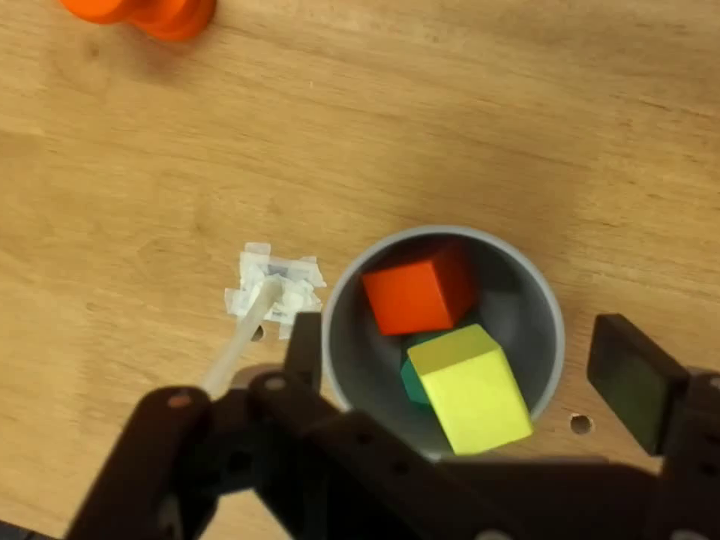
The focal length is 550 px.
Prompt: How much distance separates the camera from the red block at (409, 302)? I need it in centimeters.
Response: Approx. 21.2 centimeters.

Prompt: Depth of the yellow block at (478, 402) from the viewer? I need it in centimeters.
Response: Approx. 19.1 centimeters.

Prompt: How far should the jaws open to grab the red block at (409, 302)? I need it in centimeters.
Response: Approx. 3.0 centimeters.

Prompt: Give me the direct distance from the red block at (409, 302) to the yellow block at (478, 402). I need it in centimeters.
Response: Approx. 4.5 centimeters.

